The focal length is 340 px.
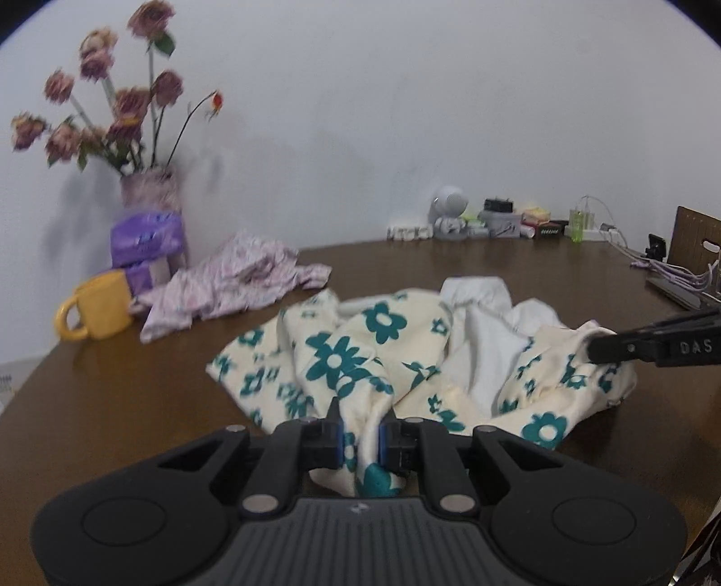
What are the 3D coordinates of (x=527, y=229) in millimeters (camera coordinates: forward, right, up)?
(812, 457, 270)

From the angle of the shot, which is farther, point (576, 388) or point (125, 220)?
point (125, 220)

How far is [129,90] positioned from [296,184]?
440 millimetres

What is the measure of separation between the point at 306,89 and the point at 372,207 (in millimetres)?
336

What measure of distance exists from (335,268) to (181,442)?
432 millimetres

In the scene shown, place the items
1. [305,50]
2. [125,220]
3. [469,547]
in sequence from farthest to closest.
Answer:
[305,50]
[125,220]
[469,547]

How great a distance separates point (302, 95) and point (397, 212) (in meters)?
0.376

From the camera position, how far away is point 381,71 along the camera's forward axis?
0.634m

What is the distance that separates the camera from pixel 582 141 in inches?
32.48

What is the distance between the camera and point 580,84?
72.6cm

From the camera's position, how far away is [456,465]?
0.077m

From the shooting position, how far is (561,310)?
1.295 feet

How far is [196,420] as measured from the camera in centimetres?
24.5

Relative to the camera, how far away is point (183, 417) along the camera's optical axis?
9.73 inches

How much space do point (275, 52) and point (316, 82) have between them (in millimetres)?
129

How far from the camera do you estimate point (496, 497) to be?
0.071 metres

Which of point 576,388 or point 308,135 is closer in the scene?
point 576,388

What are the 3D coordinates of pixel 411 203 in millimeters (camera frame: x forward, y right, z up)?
(800, 128, 312)

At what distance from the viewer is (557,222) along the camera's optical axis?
0.869 meters

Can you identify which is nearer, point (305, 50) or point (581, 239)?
point (305, 50)

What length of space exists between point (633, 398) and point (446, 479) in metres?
0.274

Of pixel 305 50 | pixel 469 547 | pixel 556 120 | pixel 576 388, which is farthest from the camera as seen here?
pixel 556 120

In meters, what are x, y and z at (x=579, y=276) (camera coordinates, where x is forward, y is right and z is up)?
(0.521, 0.405, 0.094)
